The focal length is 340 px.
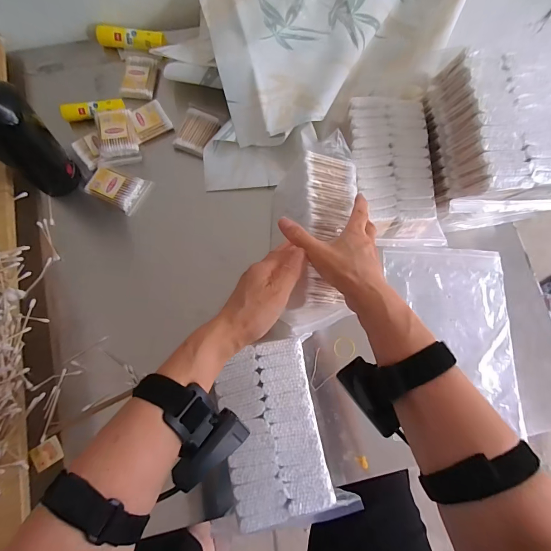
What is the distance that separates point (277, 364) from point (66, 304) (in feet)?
1.249

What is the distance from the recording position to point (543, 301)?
52.4 centimetres

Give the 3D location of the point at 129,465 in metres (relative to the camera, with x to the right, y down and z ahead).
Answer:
(-0.101, 0.131, 0.233)

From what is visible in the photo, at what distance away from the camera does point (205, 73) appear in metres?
0.515

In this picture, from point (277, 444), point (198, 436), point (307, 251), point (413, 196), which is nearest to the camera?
point (198, 436)

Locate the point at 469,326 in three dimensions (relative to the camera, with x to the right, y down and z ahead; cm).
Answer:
(29.2, 7.7, 51.5)

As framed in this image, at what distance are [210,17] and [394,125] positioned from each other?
32.7 centimetres

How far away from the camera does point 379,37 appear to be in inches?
21.54

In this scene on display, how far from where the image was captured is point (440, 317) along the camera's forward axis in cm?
51.9

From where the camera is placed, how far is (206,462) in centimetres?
28.3

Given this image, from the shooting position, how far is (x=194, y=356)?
0.280m

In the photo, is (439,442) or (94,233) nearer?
(439,442)

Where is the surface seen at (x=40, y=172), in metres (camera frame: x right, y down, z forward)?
(-0.336, -0.147, 0.469)

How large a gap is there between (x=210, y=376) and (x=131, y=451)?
78 millimetres

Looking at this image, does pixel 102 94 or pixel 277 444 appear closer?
pixel 277 444

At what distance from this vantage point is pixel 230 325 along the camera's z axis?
298 mm

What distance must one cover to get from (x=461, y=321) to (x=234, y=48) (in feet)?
1.745

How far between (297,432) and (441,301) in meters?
0.297

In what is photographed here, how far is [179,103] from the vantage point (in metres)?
0.589

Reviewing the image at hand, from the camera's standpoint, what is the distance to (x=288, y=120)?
1.625ft

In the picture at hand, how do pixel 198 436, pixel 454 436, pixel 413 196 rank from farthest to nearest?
pixel 413 196 → pixel 198 436 → pixel 454 436

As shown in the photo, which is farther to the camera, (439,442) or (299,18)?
(299,18)

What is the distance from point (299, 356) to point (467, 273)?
1.011 ft
